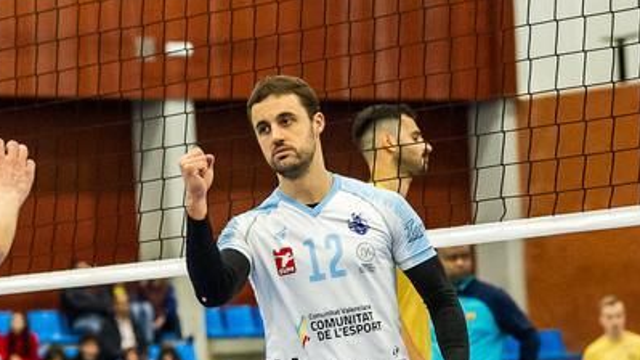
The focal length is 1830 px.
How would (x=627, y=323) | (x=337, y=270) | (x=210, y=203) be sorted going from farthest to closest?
(x=627, y=323)
(x=210, y=203)
(x=337, y=270)

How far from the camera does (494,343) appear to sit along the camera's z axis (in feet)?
39.1

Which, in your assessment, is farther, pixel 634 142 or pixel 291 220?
pixel 634 142

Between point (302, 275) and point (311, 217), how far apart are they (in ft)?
0.70

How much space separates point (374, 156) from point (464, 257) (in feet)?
12.2

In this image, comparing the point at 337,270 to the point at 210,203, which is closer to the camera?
the point at 337,270

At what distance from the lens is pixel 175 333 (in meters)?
23.8

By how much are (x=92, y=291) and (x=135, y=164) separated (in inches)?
96.4

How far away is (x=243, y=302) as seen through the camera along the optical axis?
2674 centimetres

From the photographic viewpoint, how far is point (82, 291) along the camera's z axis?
22.8m

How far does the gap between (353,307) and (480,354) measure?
5.73m

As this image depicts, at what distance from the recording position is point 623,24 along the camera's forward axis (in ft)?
78.5

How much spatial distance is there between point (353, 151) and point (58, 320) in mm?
4830

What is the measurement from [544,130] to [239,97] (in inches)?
158

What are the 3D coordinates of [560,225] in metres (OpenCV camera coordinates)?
(1.05, 0.20, 8.04)

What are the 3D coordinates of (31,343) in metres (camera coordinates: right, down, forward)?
(-3.46, 1.95, 21.84)

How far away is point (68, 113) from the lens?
2354 centimetres

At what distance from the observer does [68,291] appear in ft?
73.7

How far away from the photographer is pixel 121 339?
22.2 meters

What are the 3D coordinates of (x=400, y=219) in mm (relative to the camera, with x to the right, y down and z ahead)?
(278, 136, 6353)

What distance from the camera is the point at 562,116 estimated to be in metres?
24.5

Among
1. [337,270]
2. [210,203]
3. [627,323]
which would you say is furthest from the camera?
[627,323]
